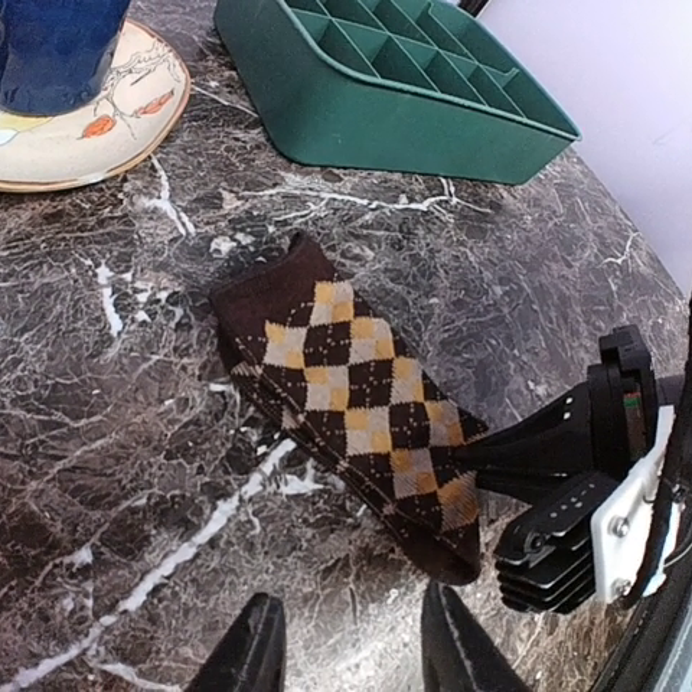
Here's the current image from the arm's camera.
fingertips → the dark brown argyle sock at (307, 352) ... 0.15 m
